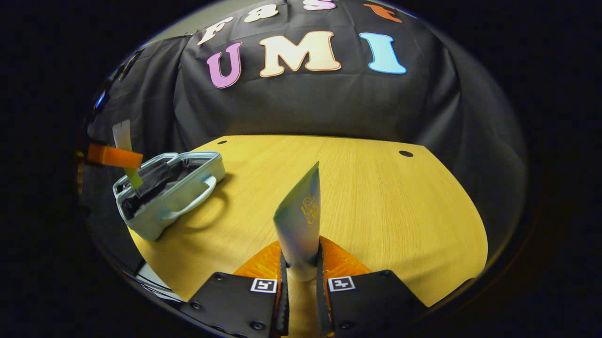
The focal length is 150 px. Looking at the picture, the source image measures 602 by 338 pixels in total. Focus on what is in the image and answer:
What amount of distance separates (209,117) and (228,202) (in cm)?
79.2

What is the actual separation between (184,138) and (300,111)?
0.922 m

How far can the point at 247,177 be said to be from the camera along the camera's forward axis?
0.400 m

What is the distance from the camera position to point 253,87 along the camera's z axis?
1.989 ft

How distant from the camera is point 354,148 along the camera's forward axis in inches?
20.79

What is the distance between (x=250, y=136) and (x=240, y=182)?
0.482 m

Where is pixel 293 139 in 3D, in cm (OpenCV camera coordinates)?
(-3.4, -17.3, 66.4)

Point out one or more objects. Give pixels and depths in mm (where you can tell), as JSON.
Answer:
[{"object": "suitcase", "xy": [188, 188], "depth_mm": 257}, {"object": "pale green tube", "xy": [301, 220]}, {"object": "yellow wooden table", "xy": [385, 197], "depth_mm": 285}]

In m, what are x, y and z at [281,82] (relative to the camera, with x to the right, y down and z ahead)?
(-0.089, -0.476, 0.576)

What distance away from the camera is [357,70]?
1.537 feet

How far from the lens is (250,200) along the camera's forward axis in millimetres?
311

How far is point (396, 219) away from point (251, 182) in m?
0.347

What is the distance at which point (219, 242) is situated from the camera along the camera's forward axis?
0.682 feet

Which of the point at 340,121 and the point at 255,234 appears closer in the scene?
the point at 255,234

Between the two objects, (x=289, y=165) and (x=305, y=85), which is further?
(x=305, y=85)

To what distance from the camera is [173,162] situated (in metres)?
0.366

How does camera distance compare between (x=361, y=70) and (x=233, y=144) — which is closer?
(x=361, y=70)

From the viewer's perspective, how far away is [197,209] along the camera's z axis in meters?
0.283
